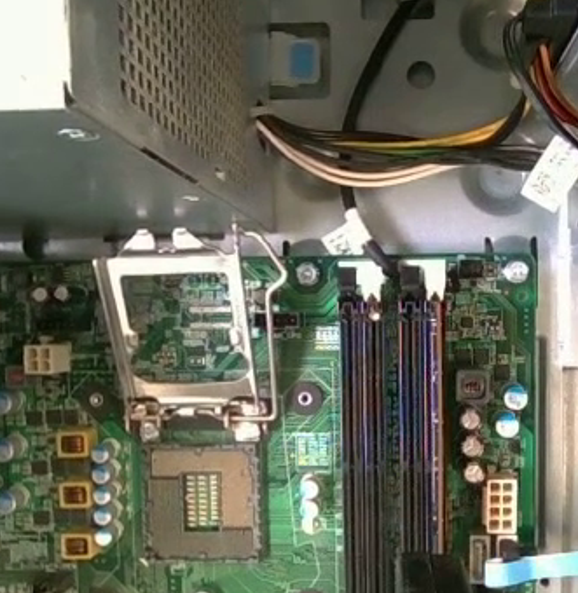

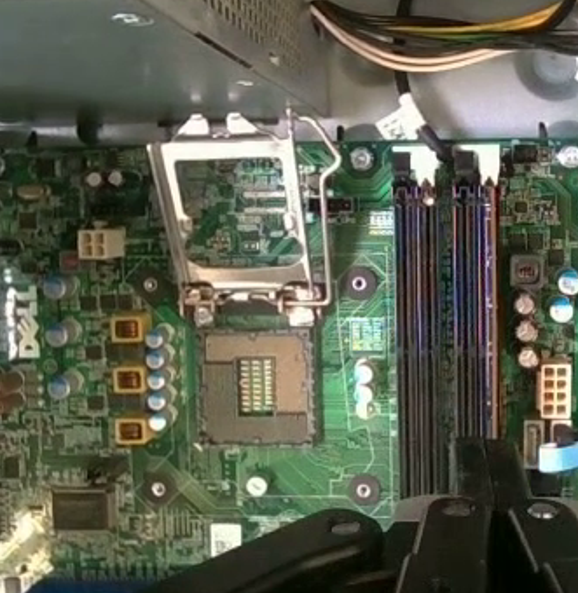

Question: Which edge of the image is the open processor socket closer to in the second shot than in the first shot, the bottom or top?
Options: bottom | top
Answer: top

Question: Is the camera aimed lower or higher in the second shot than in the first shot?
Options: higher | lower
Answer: lower

